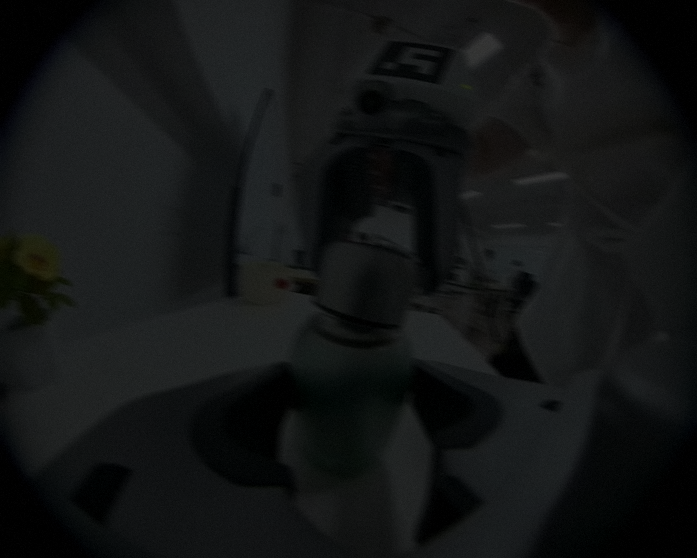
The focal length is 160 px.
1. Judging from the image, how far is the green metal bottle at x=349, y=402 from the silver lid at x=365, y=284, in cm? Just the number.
6.0
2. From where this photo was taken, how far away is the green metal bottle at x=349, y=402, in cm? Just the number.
7.1
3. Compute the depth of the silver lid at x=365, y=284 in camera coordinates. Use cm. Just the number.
7.0
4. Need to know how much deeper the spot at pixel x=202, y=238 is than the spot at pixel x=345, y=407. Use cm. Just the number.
65.6
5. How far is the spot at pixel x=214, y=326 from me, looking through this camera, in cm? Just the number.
24.0
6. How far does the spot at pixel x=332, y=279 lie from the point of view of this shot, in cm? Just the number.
7.5
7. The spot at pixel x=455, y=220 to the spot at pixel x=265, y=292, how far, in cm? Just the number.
42.0
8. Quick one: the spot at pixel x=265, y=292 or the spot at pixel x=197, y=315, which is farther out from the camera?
spot at pixel x=265, y=292
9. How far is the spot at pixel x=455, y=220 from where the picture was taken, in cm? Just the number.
7.8
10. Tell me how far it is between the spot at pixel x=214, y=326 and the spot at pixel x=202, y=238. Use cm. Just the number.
82.5
